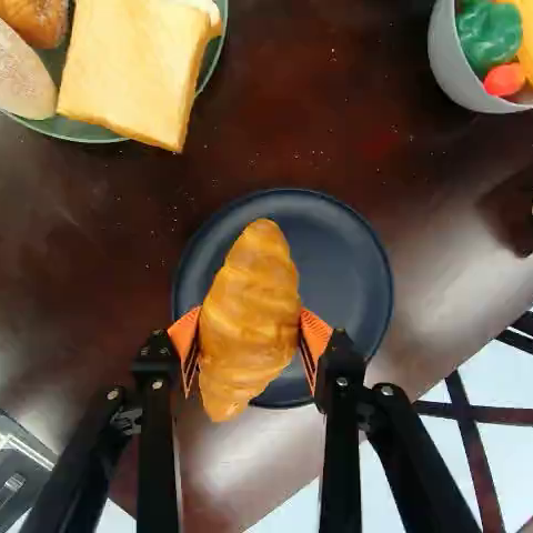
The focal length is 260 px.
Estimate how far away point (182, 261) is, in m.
0.280
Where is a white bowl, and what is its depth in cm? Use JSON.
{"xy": [456, 78], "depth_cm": 25.3}
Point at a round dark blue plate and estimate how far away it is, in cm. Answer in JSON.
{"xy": [339, 255], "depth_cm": 31.2}
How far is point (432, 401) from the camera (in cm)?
55.2
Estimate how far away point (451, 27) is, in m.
0.229
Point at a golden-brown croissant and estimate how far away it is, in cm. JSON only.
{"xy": [250, 315], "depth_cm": 15.7}
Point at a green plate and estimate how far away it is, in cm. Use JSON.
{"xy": [57, 127], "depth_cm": 24.9}
